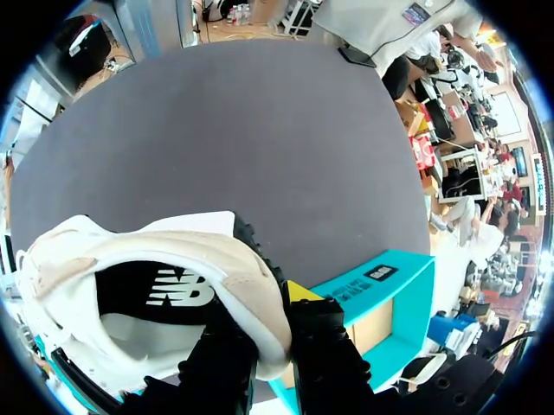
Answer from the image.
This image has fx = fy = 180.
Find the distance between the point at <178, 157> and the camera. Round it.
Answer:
11 in.
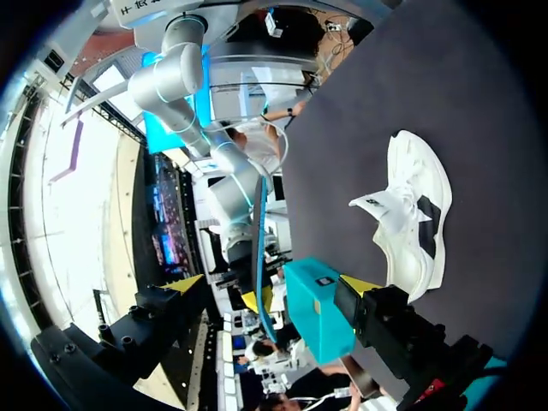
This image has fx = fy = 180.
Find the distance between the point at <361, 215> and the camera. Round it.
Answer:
17 in.
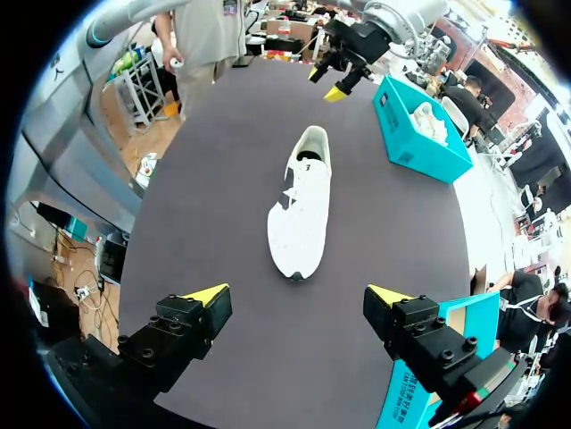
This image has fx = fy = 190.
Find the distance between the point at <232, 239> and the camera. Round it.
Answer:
14 in.
